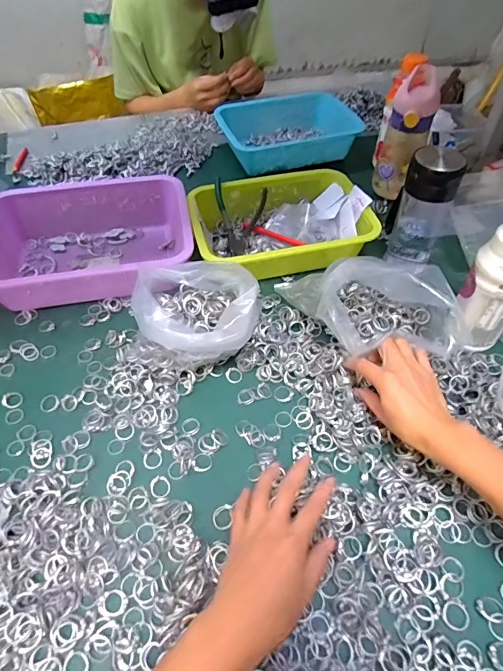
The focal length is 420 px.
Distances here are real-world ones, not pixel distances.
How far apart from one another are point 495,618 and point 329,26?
2.377 metres

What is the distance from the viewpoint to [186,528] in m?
0.408

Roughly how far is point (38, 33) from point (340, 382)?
184.9 centimetres

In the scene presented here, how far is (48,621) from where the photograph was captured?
0.362m

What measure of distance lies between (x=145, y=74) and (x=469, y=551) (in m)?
1.152

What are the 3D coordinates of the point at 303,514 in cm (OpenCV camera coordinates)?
(4.3, 14.9, 35.1)

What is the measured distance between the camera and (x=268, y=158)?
31.61 inches

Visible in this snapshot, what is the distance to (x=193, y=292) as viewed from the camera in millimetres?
528

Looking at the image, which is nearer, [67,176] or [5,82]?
[67,176]

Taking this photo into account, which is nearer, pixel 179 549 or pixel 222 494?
pixel 179 549

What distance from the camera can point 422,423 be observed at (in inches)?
16.20

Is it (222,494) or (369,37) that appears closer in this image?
(222,494)

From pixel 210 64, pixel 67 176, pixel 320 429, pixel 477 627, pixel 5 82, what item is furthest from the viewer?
pixel 5 82

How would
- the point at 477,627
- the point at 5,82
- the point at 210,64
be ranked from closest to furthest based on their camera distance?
the point at 477,627, the point at 210,64, the point at 5,82

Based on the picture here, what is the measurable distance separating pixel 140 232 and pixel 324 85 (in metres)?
1.601

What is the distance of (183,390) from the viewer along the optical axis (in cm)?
51.4

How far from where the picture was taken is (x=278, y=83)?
1.920 m

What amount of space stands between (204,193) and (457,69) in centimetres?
216.6

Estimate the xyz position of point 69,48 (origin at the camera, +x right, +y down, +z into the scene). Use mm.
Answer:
(-708, -1113, 1640)

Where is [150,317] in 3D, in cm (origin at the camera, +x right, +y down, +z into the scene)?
(-11.5, -2.0, 48.2)

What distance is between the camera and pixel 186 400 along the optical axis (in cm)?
50.7

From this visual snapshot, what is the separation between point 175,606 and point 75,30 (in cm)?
196.9

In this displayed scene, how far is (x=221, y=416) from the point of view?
0.493 metres
